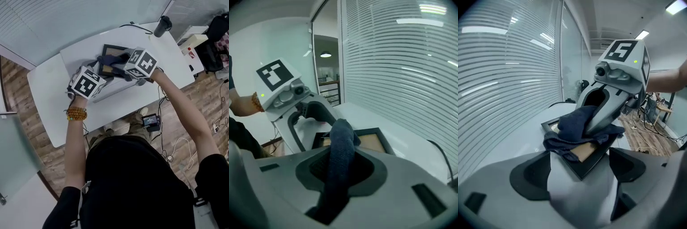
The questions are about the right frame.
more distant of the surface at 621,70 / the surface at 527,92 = the surface at 527,92
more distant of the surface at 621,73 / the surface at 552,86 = the surface at 552,86
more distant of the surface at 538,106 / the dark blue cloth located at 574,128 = the surface at 538,106
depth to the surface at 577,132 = 11.0 cm
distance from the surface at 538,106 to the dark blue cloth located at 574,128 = 46.4 cm
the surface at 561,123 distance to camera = 11.0 cm
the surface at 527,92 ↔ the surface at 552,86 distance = 27.6 cm
